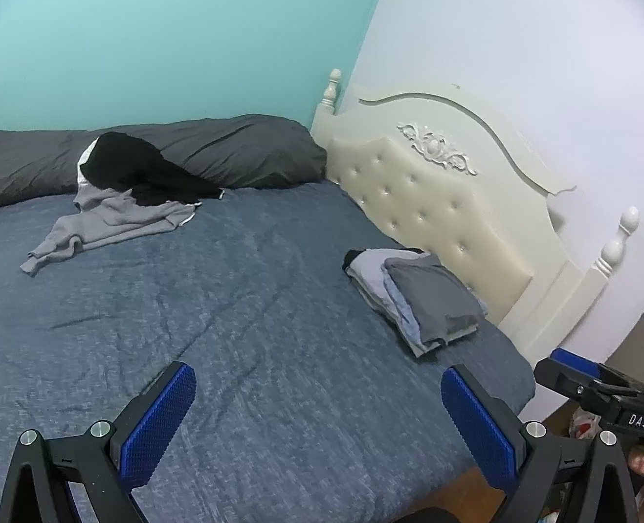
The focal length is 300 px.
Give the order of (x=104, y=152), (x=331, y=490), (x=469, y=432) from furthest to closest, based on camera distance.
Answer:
(x=104, y=152)
(x=331, y=490)
(x=469, y=432)

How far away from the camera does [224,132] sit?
110.1cm

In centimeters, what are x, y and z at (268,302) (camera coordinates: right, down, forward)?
(-12.9, 9.9, 71.2)

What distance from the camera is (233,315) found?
2.127 ft

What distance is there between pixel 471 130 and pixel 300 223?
68.9cm

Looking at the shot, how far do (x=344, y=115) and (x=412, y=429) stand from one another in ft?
4.314

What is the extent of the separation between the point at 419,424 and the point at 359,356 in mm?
206

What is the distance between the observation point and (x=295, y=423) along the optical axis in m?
0.475

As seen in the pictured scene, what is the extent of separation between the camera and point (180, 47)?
914mm

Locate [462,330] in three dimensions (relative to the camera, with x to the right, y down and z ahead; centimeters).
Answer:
(36.9, 17.8, 71.1)

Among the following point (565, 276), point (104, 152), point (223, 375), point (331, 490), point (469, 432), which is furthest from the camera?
point (104, 152)

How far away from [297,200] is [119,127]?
32.37 inches

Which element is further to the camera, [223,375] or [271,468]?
[223,375]

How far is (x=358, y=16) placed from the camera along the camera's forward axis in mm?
1181

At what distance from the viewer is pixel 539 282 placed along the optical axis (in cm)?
72.4

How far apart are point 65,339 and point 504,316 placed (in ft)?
3.834

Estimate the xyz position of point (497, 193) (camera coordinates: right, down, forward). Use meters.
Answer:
(0.545, -0.215, 0.809)

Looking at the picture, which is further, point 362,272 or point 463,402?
point 362,272

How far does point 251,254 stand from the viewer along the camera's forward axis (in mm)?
850

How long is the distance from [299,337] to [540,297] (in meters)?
0.713

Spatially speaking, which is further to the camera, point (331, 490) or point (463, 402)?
point (331, 490)

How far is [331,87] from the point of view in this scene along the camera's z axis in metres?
1.372

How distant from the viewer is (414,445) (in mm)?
471
